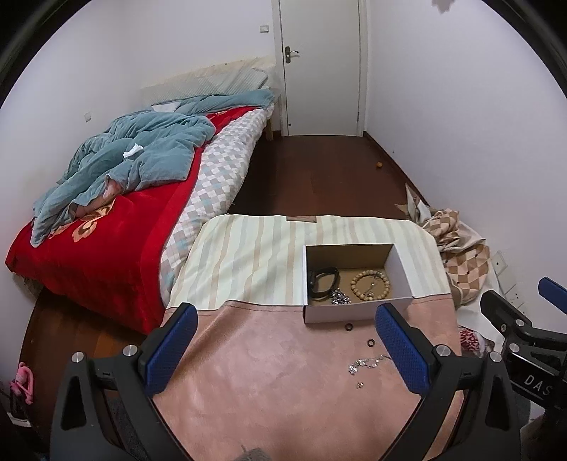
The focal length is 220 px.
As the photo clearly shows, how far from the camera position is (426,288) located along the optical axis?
374 millimetres

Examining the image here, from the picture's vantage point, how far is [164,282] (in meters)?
0.415

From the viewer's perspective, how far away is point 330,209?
50.49 inches

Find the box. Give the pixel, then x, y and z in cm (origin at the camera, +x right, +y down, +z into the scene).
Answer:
(354, 314), at (11.2, 11.9, 32.4)

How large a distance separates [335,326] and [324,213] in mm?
974

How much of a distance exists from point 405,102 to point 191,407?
1.892 meters

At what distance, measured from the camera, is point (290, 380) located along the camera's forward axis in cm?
28.3

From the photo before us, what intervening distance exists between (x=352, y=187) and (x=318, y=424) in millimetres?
1442

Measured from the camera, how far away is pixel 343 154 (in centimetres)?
182.7

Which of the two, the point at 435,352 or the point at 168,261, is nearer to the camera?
the point at 435,352

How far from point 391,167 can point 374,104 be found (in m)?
0.738

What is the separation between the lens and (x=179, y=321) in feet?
0.291

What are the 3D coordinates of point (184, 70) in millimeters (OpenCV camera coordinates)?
(-1032, -1742, 1532)

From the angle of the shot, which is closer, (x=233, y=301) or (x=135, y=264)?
(x=233, y=301)

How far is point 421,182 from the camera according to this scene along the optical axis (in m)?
1.217

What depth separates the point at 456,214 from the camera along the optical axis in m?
0.699

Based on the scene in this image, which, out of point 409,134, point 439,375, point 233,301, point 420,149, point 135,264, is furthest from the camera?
point 409,134

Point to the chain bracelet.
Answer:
(369, 364)

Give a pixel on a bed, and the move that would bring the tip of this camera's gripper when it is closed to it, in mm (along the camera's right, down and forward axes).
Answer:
(117, 227), offset (-465, -71, 340)

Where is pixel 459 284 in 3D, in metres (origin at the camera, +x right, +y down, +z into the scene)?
(0.642, 0.161, 0.599)
